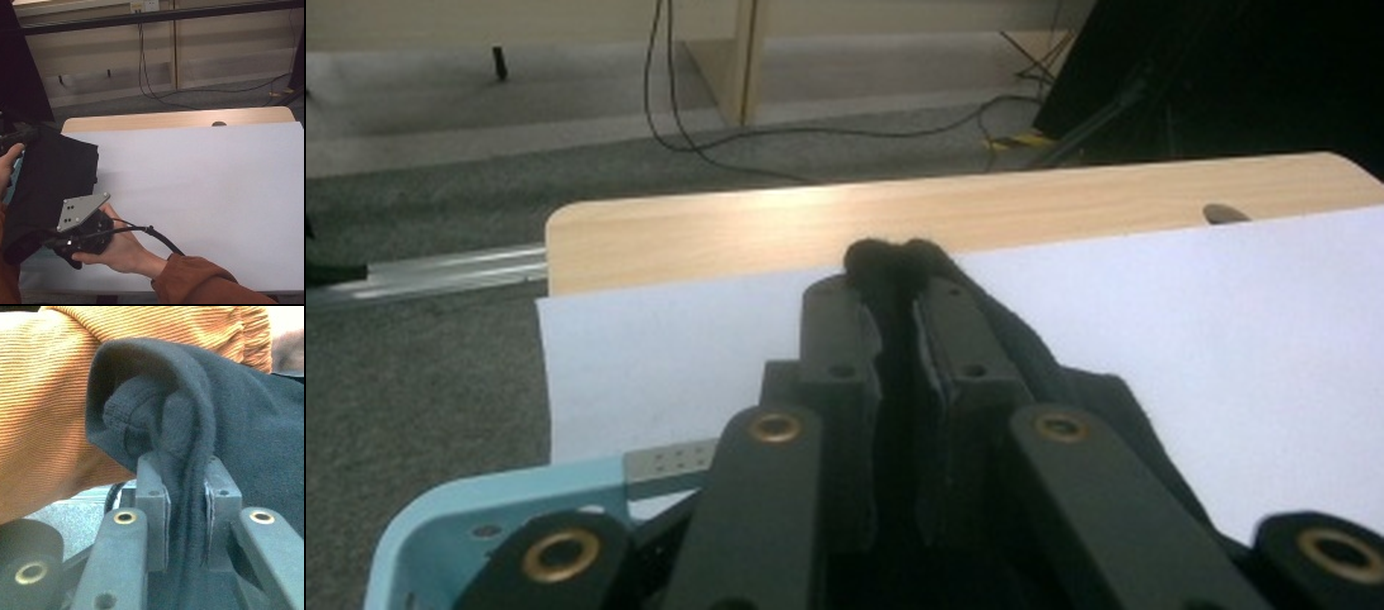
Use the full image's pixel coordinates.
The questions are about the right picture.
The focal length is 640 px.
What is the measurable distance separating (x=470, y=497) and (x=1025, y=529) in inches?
6.78

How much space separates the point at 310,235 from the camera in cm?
99.4

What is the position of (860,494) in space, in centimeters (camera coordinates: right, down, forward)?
(0.2, 2.4, 8.2)

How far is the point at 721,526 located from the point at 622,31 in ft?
4.712

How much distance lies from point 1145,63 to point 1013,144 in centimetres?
41.1

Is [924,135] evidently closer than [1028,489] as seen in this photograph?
No

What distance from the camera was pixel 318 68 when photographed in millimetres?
1451

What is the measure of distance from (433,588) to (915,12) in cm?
164.6

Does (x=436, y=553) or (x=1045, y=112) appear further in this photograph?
(x=1045, y=112)

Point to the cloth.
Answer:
(888,255)

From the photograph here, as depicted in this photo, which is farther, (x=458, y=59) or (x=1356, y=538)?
(x=458, y=59)

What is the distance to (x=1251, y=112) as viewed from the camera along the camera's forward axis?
141.9cm

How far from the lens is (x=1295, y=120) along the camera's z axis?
4.398 feet

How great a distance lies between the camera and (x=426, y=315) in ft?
3.502

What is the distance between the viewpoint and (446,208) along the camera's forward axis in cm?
123.3

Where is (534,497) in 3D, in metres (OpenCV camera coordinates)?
(-0.091, 0.057, 0.184)

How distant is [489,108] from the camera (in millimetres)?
1466

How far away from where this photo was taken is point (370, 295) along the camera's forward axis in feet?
3.469
